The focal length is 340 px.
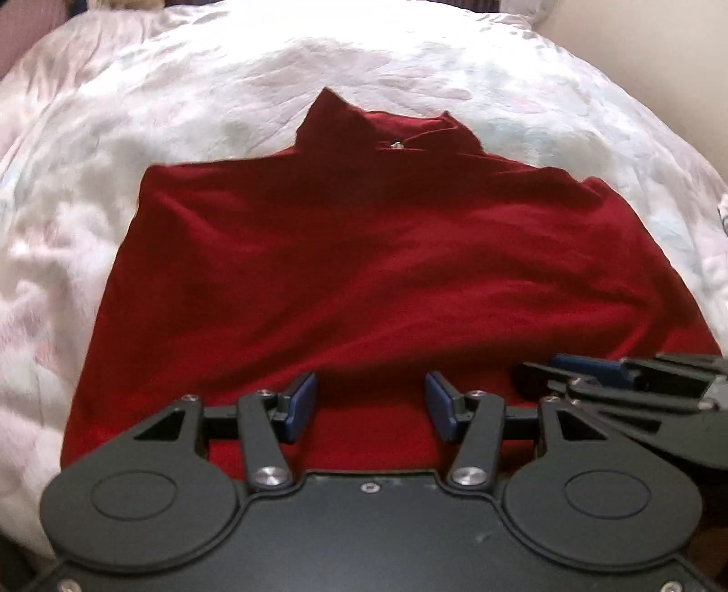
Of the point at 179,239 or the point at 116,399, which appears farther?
the point at 179,239

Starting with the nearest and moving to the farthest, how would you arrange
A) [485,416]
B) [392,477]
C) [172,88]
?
[392,477] → [485,416] → [172,88]

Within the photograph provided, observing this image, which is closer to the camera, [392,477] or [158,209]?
[392,477]

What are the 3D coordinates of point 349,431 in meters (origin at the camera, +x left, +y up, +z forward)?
(0.009, -0.057, 0.139)

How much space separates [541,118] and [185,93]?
1.665ft

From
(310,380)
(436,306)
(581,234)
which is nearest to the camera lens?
(310,380)

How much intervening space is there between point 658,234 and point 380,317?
12.63 inches

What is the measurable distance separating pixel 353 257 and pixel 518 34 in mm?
1352

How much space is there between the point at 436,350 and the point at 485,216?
125mm

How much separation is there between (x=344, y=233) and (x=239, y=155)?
168mm

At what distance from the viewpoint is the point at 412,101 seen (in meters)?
0.364

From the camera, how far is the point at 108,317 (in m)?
0.164

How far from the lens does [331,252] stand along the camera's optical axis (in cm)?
21.2

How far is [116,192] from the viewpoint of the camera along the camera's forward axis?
26.0 cm

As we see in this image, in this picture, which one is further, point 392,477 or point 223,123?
point 223,123

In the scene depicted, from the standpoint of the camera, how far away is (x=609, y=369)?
0.130 meters

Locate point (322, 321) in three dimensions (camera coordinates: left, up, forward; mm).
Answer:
(25, -12, 179)

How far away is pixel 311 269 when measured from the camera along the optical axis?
0.203 metres

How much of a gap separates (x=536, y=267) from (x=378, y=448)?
0.152 m

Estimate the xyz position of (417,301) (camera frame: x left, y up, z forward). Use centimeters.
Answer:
(-2.7, -0.1, 19.0)

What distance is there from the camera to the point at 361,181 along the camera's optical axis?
0.250 m

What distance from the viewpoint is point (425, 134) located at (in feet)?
0.900

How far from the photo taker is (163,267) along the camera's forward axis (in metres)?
0.190
